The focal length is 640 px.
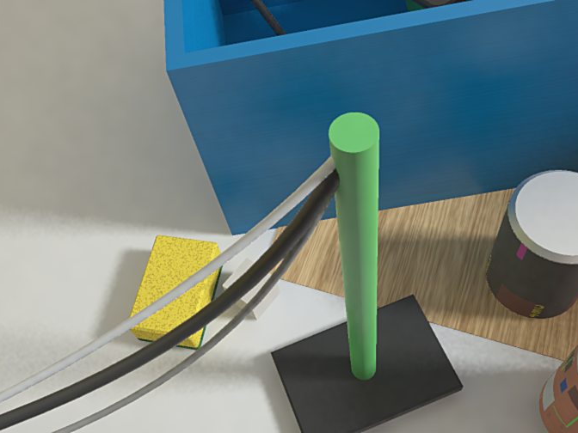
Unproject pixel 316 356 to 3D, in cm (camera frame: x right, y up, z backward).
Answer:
(2.2, -11.1, -50.5)

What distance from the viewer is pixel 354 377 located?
493 mm

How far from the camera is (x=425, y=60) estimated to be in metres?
0.420

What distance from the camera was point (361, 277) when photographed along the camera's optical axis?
32.8 cm

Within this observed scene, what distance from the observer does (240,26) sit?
2.357ft

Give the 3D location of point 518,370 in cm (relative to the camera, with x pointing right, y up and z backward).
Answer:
(17.8, -12.0, -49.8)

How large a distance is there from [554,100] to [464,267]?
15.4cm

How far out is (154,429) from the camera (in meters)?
0.506

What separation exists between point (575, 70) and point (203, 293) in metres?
0.326

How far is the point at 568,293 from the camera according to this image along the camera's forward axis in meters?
0.468

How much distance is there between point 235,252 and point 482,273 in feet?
1.073

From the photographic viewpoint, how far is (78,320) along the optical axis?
0.562 m

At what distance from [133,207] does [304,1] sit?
311 mm

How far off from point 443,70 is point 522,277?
0.160 m

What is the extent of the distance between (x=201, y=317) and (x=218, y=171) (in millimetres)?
202

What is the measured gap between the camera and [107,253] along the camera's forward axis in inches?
23.32

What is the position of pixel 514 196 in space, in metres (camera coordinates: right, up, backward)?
(0.158, 0.014, -0.450)

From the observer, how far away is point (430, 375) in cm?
48.7
